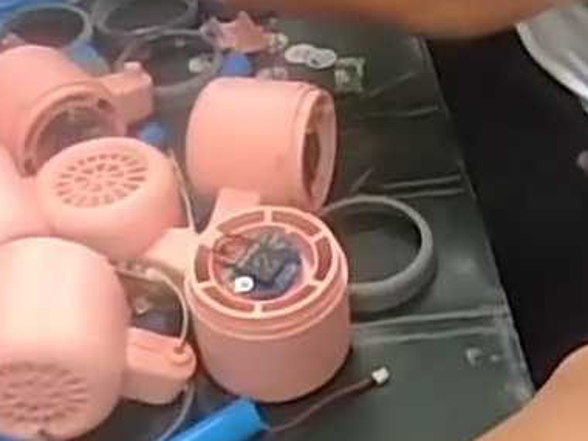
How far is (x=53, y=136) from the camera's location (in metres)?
0.480

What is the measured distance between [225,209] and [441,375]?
4.56 inches

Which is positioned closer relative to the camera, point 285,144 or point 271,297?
point 271,297

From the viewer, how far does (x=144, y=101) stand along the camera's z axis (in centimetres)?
52.3

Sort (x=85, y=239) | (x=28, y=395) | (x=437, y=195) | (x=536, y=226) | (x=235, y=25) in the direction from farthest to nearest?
(x=536, y=226) > (x=235, y=25) > (x=437, y=195) > (x=85, y=239) > (x=28, y=395)

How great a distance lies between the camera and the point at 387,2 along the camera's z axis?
1.597ft

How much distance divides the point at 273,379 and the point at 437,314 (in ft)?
0.232

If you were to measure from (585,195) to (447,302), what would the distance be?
28.1 centimetres

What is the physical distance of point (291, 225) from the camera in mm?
402

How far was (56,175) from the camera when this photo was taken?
0.441 m

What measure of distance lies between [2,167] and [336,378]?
0.151 meters

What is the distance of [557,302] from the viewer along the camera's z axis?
2.311ft

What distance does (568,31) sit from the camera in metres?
0.654

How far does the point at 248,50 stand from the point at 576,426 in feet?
1.219

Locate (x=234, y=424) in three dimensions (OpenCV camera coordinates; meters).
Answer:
(-0.022, 0.074, 0.394)

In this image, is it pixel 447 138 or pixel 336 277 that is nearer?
pixel 336 277

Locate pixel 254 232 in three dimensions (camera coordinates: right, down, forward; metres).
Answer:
(-0.015, 0.005, 0.402)

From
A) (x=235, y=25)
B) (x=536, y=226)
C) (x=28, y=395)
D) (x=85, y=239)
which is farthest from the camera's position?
(x=536, y=226)

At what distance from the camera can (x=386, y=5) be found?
488 millimetres

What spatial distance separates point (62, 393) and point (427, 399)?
133 mm

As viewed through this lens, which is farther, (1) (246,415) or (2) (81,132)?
(2) (81,132)

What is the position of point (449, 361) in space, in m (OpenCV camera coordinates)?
(0.060, 0.054, 0.414)

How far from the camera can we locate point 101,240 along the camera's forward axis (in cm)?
42.0
